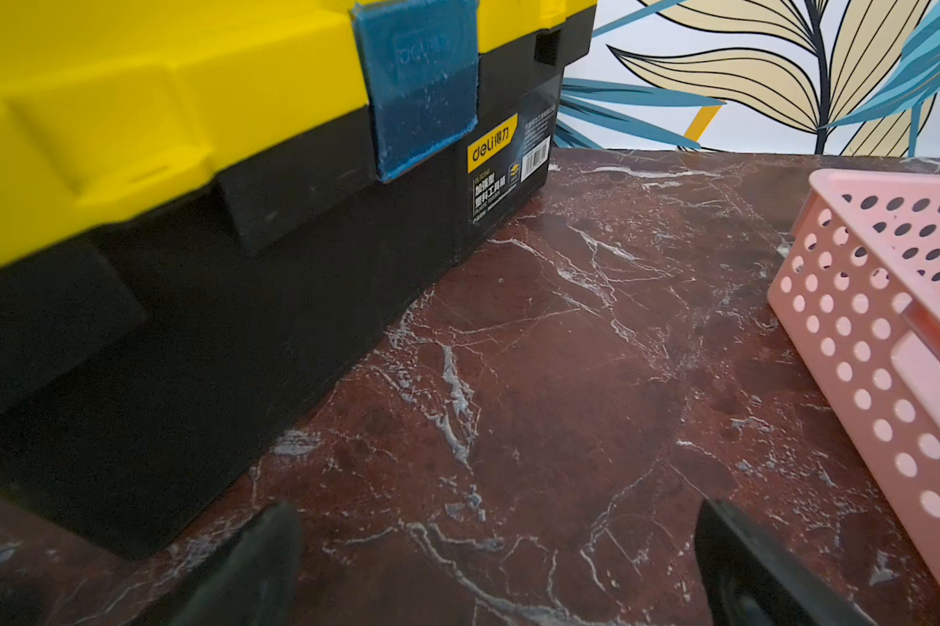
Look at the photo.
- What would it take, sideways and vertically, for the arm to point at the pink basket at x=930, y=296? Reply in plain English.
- Move 6.6 inches to the right and 0.4 inches up.
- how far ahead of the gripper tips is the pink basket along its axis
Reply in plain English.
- Looks like 3.1 inches.
